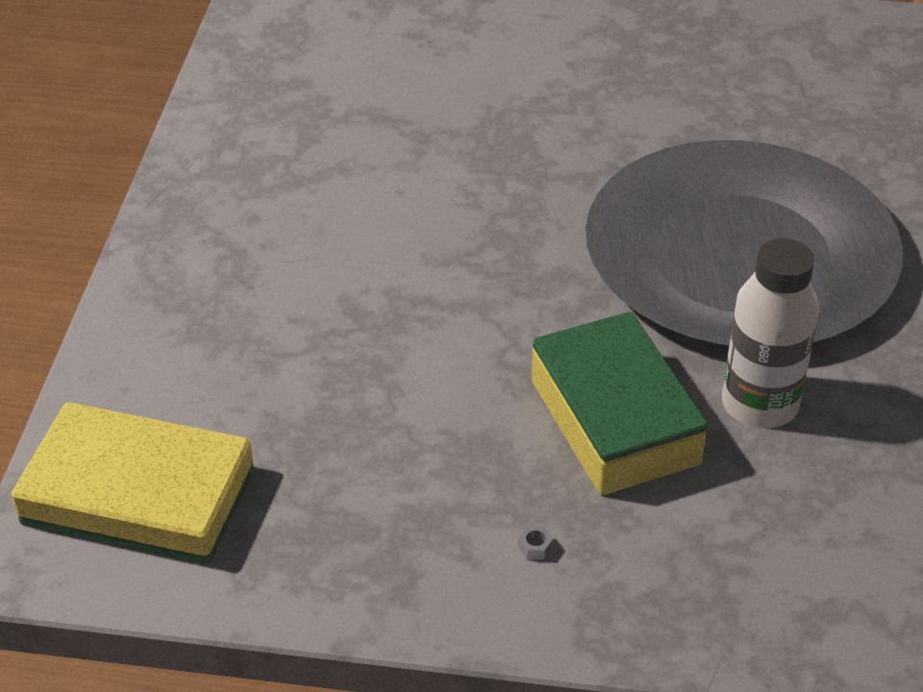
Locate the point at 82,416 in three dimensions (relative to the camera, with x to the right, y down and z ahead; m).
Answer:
(-0.210, 0.039, 0.951)

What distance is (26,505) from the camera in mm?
914

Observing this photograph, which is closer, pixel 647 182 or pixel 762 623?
pixel 762 623

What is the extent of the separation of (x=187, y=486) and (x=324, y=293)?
191mm

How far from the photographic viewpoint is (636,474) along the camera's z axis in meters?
0.940

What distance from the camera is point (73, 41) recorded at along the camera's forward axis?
2.447 m

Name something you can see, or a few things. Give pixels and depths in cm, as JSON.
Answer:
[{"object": "bottle", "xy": [772, 336], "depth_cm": 92.9}]

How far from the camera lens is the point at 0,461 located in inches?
74.00

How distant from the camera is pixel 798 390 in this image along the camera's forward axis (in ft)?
3.176

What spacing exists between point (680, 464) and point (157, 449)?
0.943 ft

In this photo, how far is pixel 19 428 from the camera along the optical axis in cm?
191.5

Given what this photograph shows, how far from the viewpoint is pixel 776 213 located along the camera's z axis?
3.635 ft

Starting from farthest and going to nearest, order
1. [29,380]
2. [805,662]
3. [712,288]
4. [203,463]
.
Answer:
[29,380] → [712,288] → [203,463] → [805,662]

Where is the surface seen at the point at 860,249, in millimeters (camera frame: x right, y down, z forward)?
(249, -60, 1073)

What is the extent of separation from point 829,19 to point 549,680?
626 millimetres

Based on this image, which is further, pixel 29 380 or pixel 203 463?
pixel 29 380

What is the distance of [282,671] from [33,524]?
16.2 cm

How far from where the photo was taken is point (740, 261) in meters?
1.075
